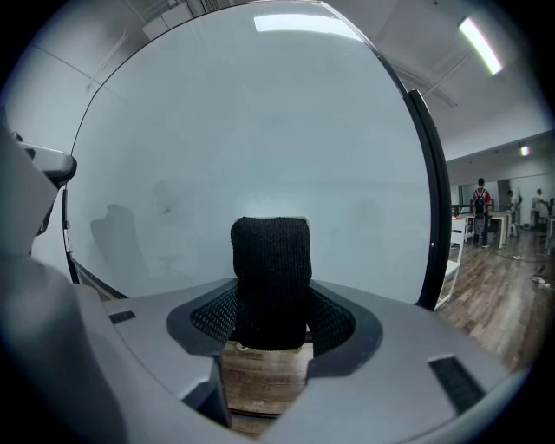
* **closer: the spot at (300, 259) or the spot at (215, 316):** the spot at (215, 316)
* **the spot at (275, 231) z-depth:** 87 millimeters
* **the black knitted cloth at (271, 260) / the spot at (275, 231) distance:** 19 millimeters
